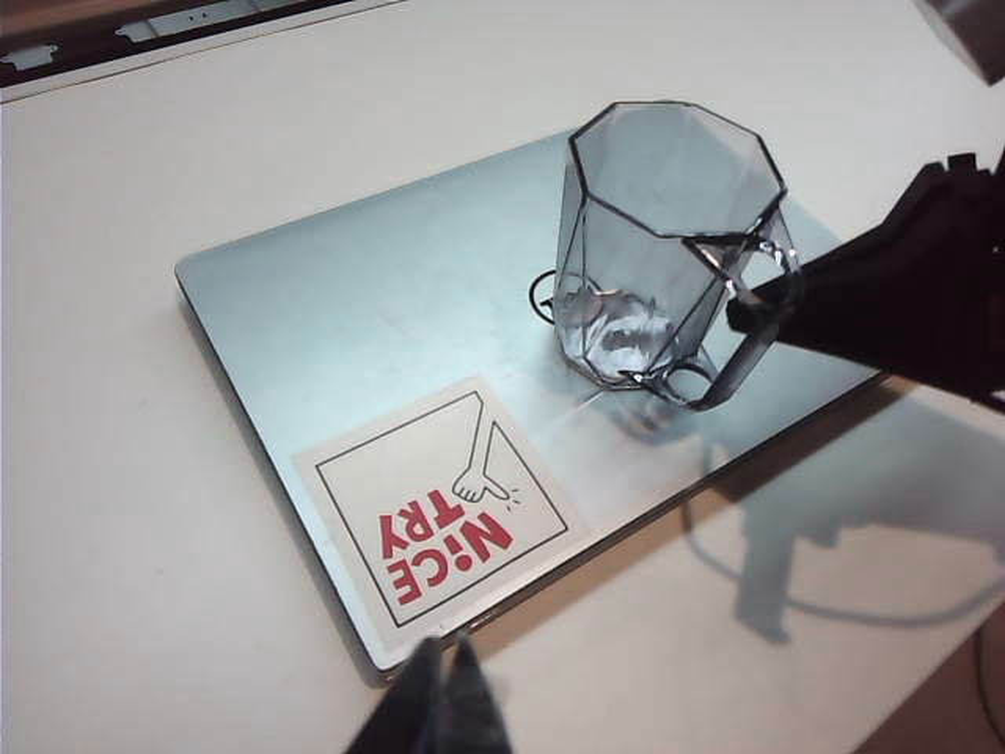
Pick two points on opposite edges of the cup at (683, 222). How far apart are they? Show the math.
Physical span: about 12.7 cm
Opposite edges: (665, 400), (696, 106)
Apparent span = sqrt((696 - 665)^2 + (400 - 106)^2) = 296 px
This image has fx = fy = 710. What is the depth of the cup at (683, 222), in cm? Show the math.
Distance from the camera = focal length * physical span / apparent span = 710 * 12.7 / 296 = 30.5 cm
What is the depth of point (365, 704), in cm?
26.3
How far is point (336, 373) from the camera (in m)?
0.322
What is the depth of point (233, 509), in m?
0.302
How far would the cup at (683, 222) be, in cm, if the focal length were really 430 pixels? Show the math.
Distance from the camera = focal length * physical span / apparent span = 430 * 12.7 / 296 = 18.4 cm
